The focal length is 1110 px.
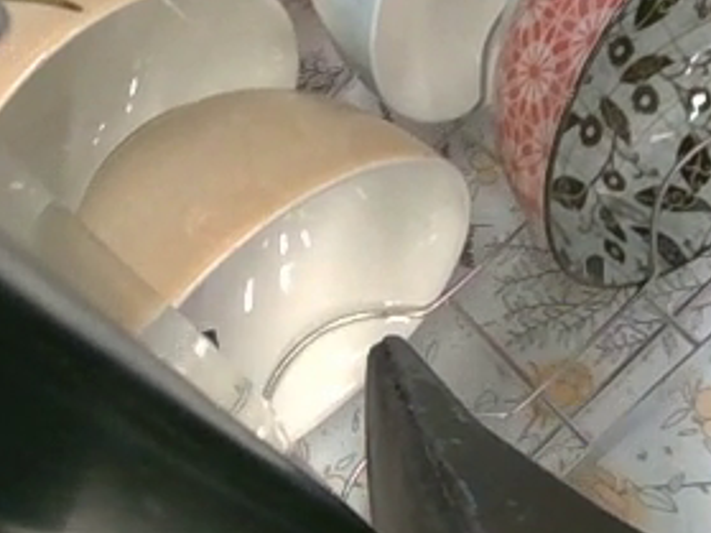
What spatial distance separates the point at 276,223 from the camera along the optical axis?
23.5cm

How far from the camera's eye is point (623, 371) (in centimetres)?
35.3

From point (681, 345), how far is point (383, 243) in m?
0.140

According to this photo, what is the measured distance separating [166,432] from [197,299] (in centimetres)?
16.9

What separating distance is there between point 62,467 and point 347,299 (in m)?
0.195

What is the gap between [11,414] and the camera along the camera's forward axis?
0.186 ft

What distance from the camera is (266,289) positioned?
0.243 meters

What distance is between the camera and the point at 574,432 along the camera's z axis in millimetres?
350

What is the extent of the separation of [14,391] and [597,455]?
30.8 cm

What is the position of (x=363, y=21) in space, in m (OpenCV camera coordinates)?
(0.001, -0.058, 0.259)

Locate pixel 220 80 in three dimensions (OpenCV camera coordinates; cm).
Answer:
(-3.4, -4.7, 27.3)

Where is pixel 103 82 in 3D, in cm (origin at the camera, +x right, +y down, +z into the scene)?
(-6.0, -4.3, 25.5)

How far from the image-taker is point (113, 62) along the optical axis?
0.255 m

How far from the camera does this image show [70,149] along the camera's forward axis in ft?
0.829

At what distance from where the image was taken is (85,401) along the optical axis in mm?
61

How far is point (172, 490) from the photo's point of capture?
0.242ft
